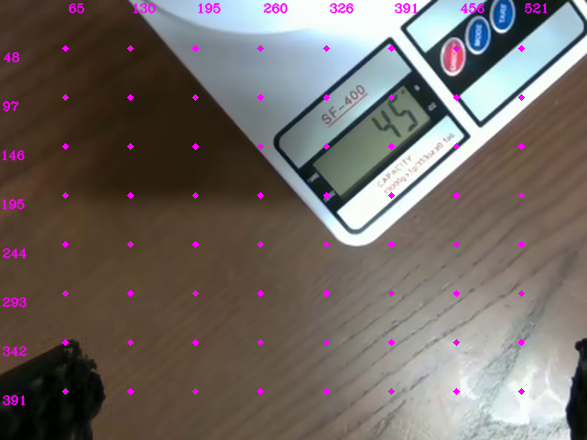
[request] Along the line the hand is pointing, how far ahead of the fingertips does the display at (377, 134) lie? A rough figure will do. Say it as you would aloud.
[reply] fourteen centimetres
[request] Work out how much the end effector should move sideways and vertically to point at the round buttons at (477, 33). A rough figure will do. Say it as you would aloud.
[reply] six centimetres to the right, four centimetres up
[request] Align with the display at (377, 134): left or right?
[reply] right
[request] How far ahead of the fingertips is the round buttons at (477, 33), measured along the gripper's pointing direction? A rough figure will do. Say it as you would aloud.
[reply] sixteen centimetres
